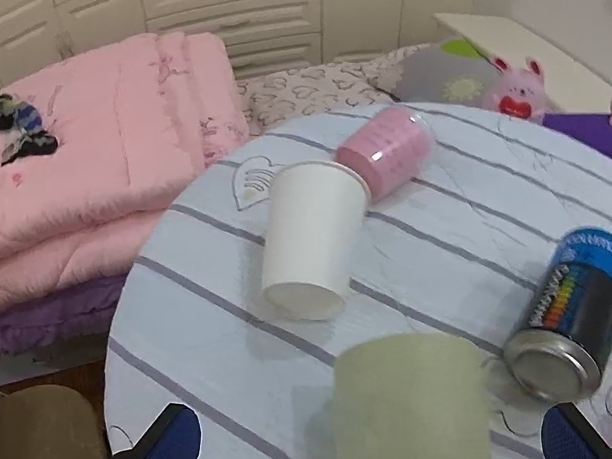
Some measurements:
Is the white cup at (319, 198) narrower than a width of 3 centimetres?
no
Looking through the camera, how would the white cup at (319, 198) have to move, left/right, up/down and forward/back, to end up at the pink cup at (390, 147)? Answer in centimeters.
right: 4.8 centimetres / up: 5.4 centimetres / forward: 5.8 centimetres
